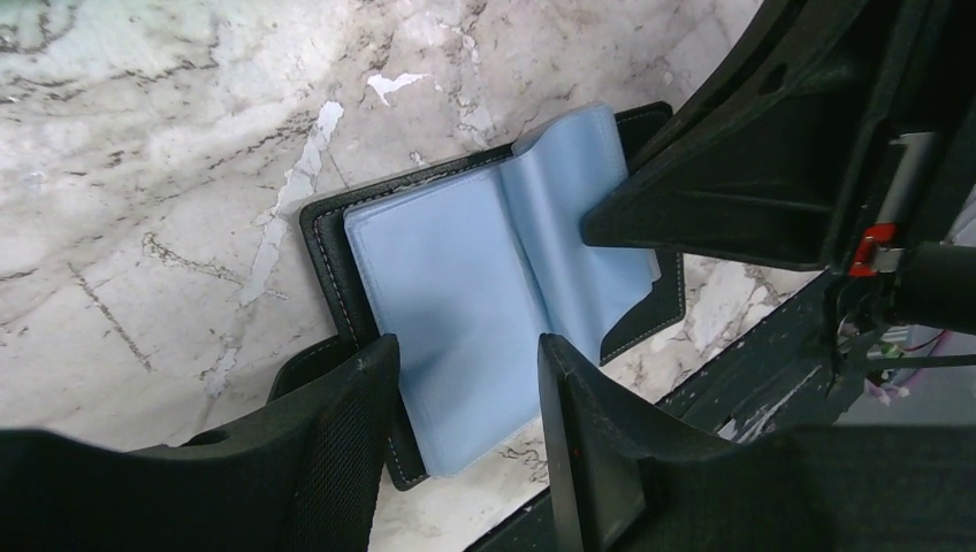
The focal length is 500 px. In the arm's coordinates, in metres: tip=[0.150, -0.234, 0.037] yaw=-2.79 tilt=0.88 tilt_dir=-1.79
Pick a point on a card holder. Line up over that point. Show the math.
Card holder: pixel (658, 311)
Where the gripper would land: (438, 329)
Gap right in the picture ~ 0.120 m
Gap up in the picture ~ -0.011 m (measured parallel to the ground, though from here the point appears above the landing spot)
Picture right, in the arm's axes = (cos(yaw), sin(yaw)) = (cos(-2.79), sin(-2.79)) = (-0.939, -0.344)
Picture up, in the arm's axes = (-sin(yaw), cos(yaw)) = (0.344, -0.939)
Move = gap right * picture right + gap up * picture up = 0.120 * (-0.939, -0.344) + (-0.011) * (0.344, -0.939) = (-0.116, -0.031) m
New position = tip + move = (0.150, -0.234) + (-0.116, -0.031) = (0.034, -0.265) m
Length of the move = sqrt((-0.116)**2 + (-0.031)**2) = 0.120 m
Lined up to begin with (within 0.02 m)? 0.120 >= 0.02, so no
